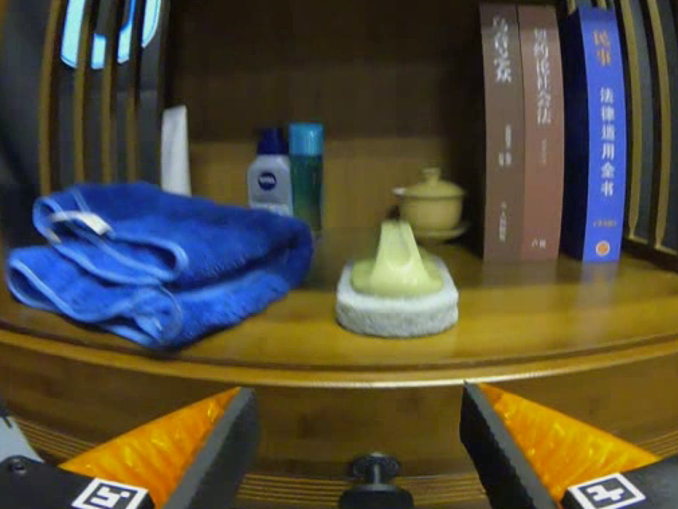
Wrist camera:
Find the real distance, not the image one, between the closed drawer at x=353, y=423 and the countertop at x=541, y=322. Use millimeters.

131 millimeters

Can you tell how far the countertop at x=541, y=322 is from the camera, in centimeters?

24.6 centimeters

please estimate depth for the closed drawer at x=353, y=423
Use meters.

0.209 meters

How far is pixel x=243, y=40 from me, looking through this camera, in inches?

19.0 inches

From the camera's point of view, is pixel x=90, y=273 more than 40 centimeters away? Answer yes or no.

no

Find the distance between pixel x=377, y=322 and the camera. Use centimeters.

24.0 centimeters

